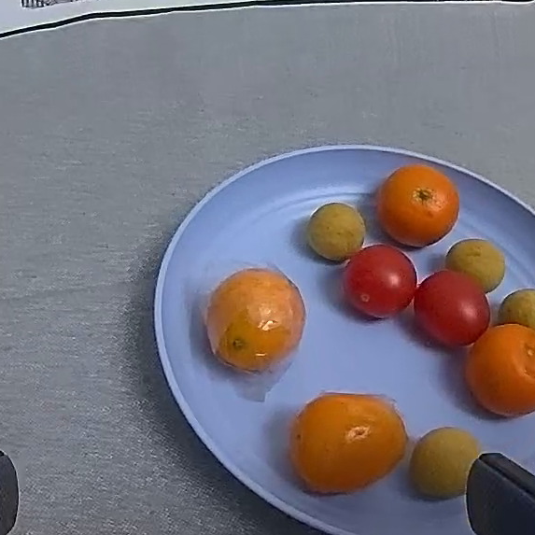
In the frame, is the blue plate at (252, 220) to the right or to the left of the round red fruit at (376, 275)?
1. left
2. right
1.
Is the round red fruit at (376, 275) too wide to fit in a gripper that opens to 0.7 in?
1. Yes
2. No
1.
